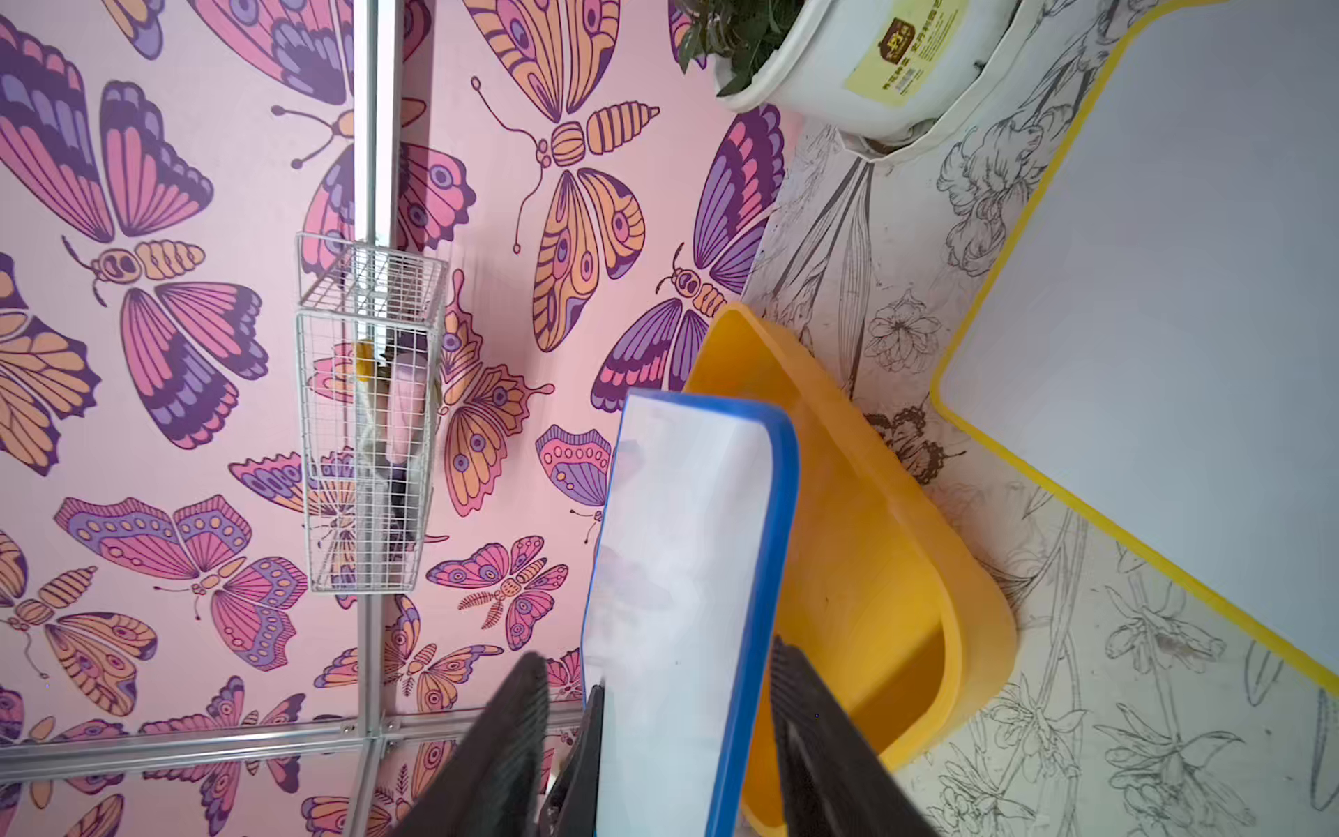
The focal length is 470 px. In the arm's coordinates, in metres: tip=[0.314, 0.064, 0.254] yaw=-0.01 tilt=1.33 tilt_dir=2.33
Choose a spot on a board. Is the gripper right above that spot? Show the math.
Board: pixel (674, 593)
Spot straight below the gripper: (1296, 638)
Gap right in the image ≈ -0.072 m
Gap up in the image ≈ 0.012 m
Image right, in the arm's axes = (cos(yaw), sin(yaw)) = (cos(-0.01), sin(-0.01)) = (1.000, -0.010)
Image up, in the arm's axes = (-sin(yaw), cos(yaw)) = (0.010, 1.000)
Move = gap right × image right + gap up × image up = -0.072 × (1.000, -0.010) + 0.012 × (0.010, 1.000) = (-0.072, 0.013) m
Target = tip + move = (0.314, 0.064) + (-0.072, 0.013) = (0.242, 0.077) m
Length of the move = √((-0.072)² + 0.013²) = 0.073 m
Lined up (within 0.02 m)? 0.073 ≥ 0.02, so no
